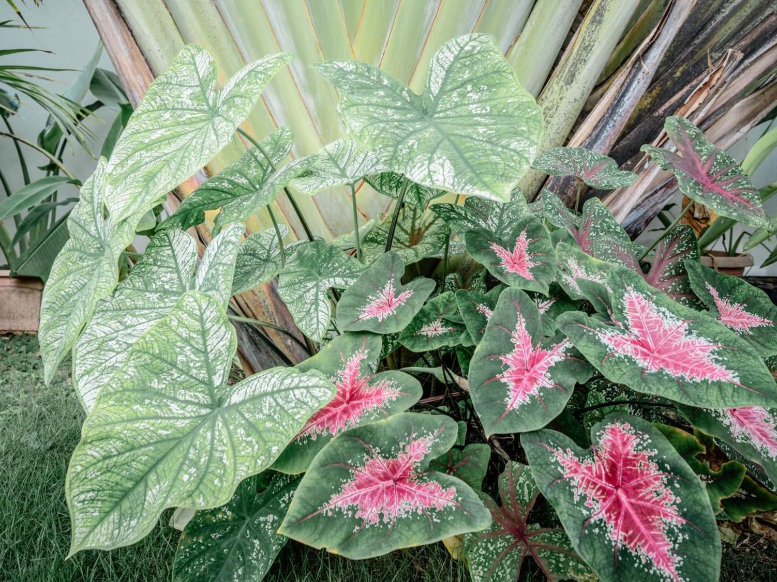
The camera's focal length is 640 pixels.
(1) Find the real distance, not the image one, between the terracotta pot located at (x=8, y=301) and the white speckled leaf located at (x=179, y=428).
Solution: Around 156.2 cm
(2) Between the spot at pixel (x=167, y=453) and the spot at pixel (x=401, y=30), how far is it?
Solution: Around 57.2 cm
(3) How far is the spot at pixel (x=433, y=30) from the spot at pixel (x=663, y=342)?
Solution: Around 48.9 cm
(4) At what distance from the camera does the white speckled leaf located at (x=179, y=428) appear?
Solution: Around 52.3 cm
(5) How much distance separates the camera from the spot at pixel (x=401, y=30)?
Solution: Around 82.8 cm
